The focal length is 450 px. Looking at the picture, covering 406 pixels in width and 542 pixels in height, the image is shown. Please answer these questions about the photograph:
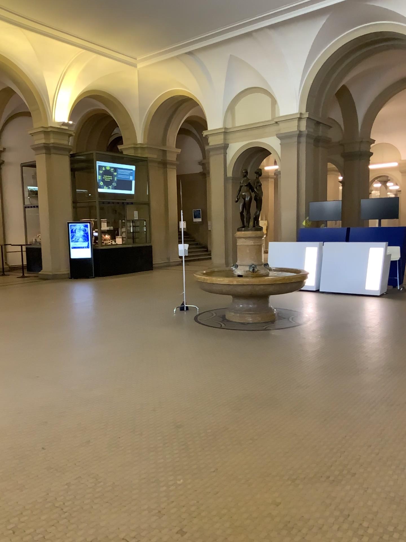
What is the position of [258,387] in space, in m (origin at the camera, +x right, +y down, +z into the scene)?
(0.54, 1.19, 4.37)

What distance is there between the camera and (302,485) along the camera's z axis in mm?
2740

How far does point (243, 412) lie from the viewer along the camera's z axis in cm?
381

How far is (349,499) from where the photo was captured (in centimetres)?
259

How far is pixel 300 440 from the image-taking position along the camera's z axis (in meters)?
3.29

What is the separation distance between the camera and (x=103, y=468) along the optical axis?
2982 mm

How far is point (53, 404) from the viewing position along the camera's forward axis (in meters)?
4.05

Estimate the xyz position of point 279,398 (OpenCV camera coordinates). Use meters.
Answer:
(0.70, 1.21, 4.10)

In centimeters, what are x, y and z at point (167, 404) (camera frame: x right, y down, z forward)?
(-31, 124, 402)

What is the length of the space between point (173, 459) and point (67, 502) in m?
0.74

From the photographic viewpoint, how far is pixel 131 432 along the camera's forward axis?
11.5 feet

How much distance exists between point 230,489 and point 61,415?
1.77m

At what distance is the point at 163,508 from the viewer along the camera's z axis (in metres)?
2.56

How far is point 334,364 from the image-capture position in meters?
4.91
